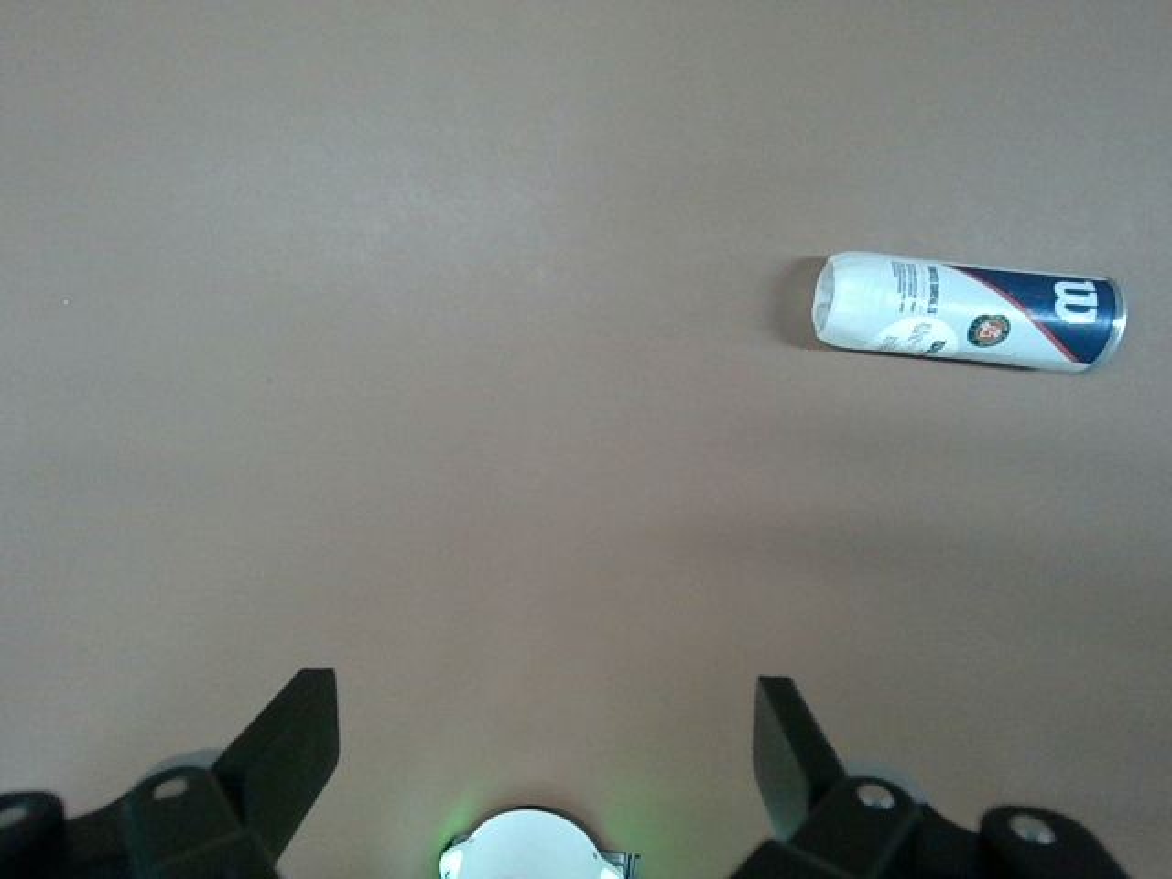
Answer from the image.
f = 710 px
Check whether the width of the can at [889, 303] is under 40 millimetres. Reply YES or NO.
NO
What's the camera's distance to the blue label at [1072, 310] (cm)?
52.3 centimetres
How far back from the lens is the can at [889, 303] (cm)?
53.0 centimetres
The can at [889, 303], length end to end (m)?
0.224 metres
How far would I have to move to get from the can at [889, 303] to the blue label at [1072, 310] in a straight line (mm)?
135 millimetres
